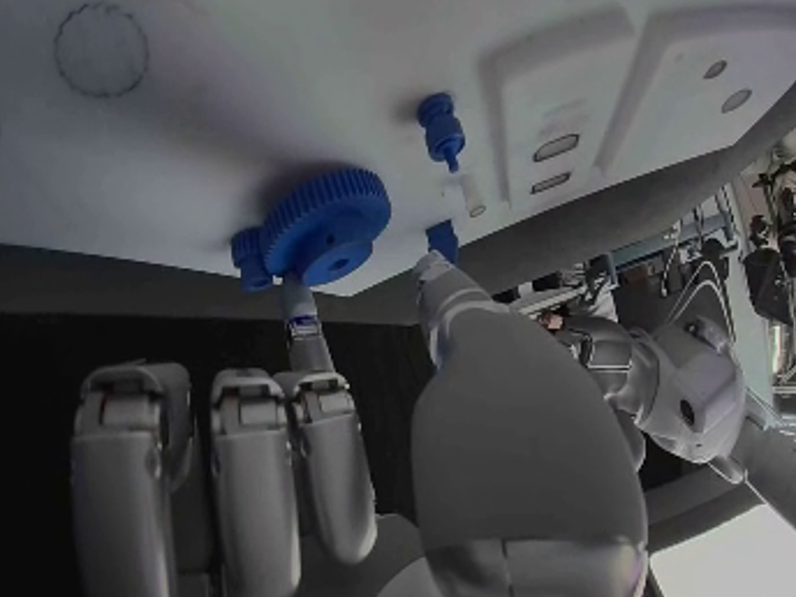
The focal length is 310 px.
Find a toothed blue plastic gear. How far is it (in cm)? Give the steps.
Position in the image: (325, 230)
Endpoints: (279, 274), (375, 178)
Size in the image = sqrt((375 - 279)^2 + (274 - 178)^2) = 136 px
Real size ≈ 5.5 cm
Depth = focal length * real size / size in the image = 310 * 5.5 / 136 = 12.5 cm
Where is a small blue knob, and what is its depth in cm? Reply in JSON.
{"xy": [445, 133], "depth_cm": 9.2}
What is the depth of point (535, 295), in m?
1.369
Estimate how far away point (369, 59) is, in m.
0.074
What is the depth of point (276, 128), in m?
0.087
